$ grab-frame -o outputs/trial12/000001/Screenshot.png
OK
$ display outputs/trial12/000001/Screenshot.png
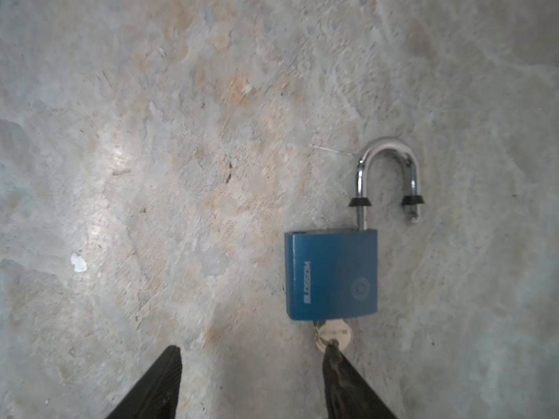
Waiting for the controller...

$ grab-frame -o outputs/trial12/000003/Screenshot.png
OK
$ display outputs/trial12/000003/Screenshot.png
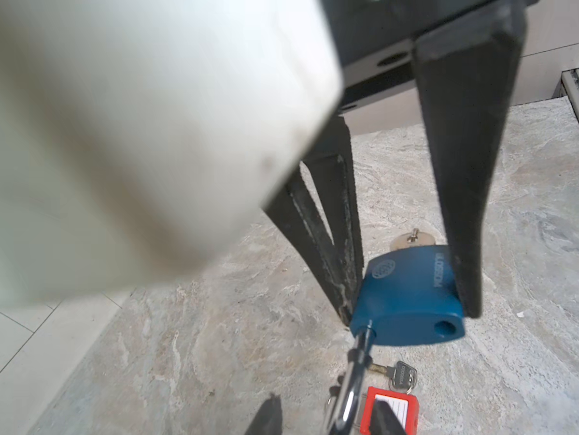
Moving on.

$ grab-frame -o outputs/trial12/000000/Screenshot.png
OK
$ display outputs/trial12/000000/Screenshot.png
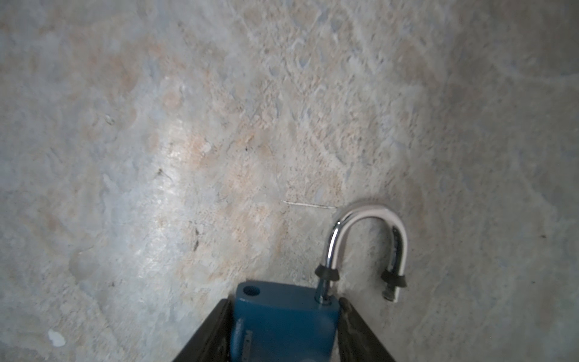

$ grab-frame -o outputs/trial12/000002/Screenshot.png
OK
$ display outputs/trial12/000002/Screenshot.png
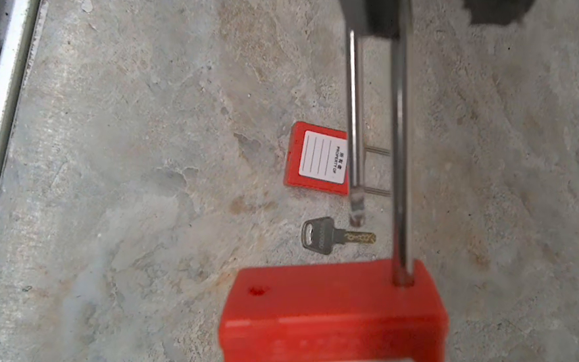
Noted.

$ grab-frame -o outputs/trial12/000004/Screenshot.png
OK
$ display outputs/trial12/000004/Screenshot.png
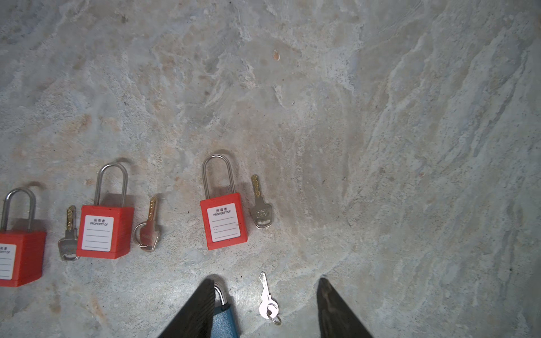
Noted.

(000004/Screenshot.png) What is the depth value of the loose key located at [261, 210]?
About 7.9 inches from the camera.

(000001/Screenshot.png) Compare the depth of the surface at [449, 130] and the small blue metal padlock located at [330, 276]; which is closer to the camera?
The small blue metal padlock located at [330, 276] is nearer.

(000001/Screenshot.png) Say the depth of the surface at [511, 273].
The depth is 6.2 inches.

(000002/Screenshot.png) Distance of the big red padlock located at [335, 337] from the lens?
It's 2.8 inches away.

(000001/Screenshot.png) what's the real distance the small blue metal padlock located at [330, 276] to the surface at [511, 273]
I'd say 4.7 inches.

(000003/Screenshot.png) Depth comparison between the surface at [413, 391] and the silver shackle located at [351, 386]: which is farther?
That would be the surface at [413, 391].

